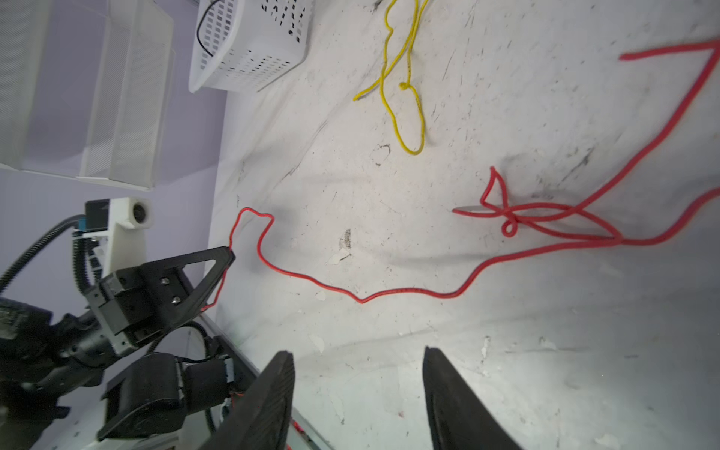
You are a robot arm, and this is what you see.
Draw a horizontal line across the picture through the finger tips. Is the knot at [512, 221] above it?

yes

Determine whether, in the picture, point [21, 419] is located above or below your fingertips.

below

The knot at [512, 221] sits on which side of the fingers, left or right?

right

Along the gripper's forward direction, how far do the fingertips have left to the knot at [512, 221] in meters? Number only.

0.073

